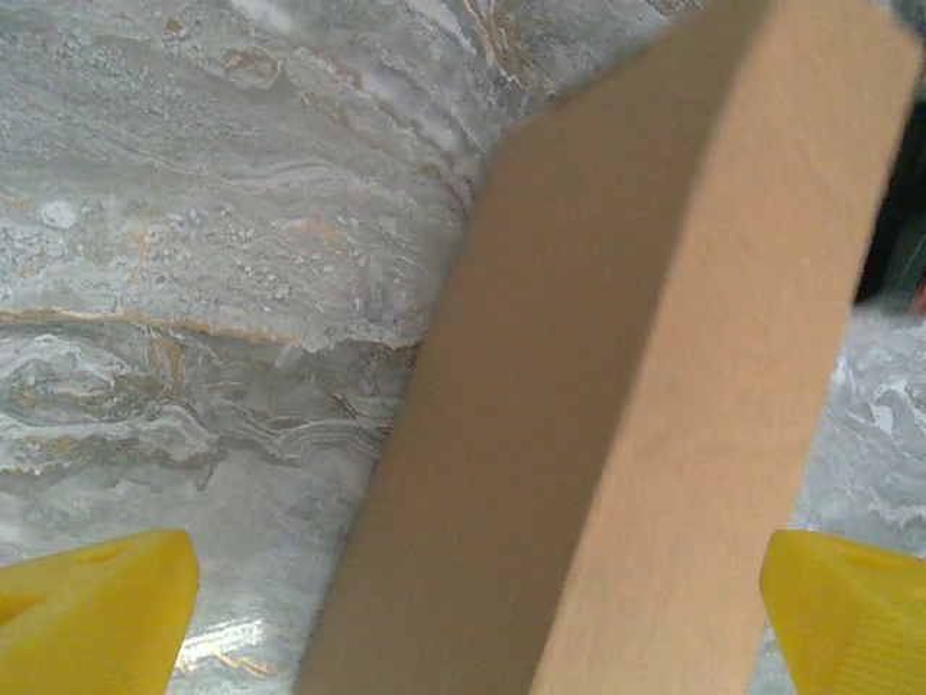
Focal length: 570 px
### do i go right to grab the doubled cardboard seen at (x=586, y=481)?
yes

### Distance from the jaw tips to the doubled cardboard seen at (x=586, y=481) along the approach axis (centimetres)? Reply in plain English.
3.2 cm or so.

